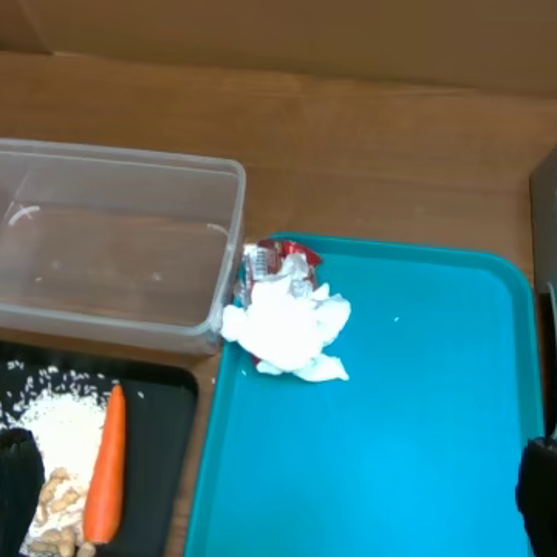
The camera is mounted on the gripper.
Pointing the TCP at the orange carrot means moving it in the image down.
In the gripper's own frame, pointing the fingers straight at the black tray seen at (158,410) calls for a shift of 120 mm left and 257 mm down.
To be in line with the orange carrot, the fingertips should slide 156 mm left.
